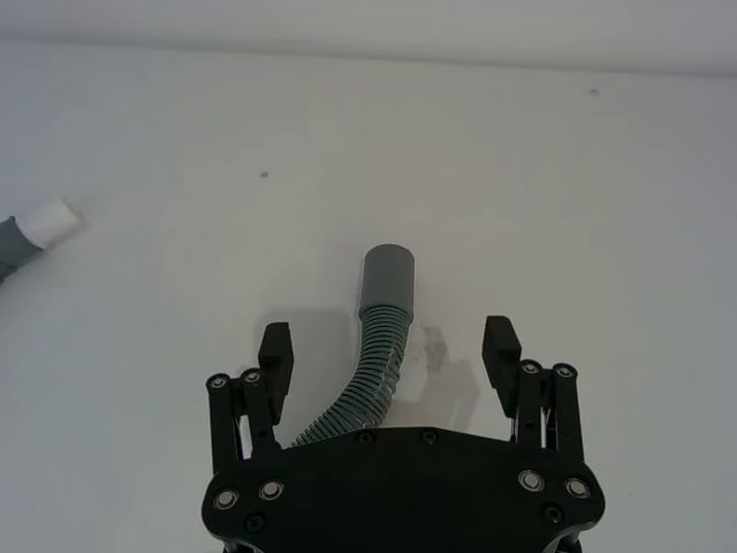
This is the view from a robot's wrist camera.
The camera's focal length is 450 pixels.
Operator: Judging by depth only, is the spot at (654, 517) nearer to the viewer than the spot at (199, 379)? Reply YES or NO.
Robot: YES.
Operator: Work out how far the spot at (243, 494) is from the camera's viewpoint.
Robot: 10.2 cm.
Operator: closer one? the spot at (707, 236) / the spot at (202, 363)
Robot: The spot at (202, 363).
Operator: Answer this for the image: the spot at (477, 239) closer to the camera than the spot at (438, 347)? Reply YES or NO.
Robot: NO.
Operator: Compute the norm of the vector from the spot at (199, 379) to the spot at (477, 239).
Robot: 17.4 cm.
Operator: The spot at (438, 347) from the spot at (654, 517), distance?
Robot: 11.5 cm.
Operator: Can you measure the spot at (243, 494) to the spot at (707, 236)?
Robot: 29.6 cm.
